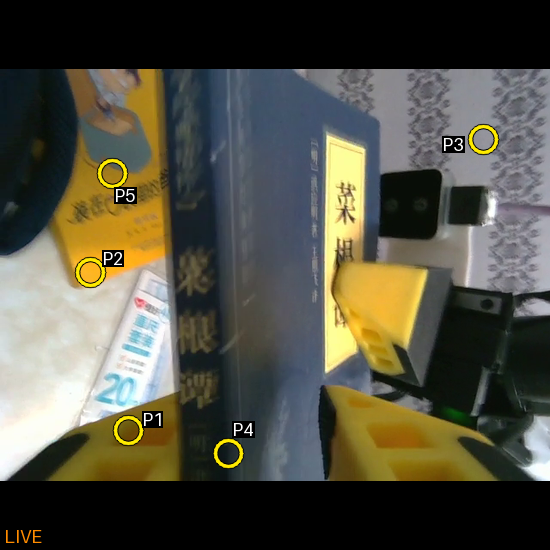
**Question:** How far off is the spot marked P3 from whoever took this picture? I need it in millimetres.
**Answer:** 582

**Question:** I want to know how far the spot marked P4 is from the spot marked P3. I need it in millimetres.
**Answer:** 698

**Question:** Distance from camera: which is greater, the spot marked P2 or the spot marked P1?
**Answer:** spot marked P2

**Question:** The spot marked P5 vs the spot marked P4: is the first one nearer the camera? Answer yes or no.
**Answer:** No

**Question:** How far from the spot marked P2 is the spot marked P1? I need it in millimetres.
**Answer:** 235

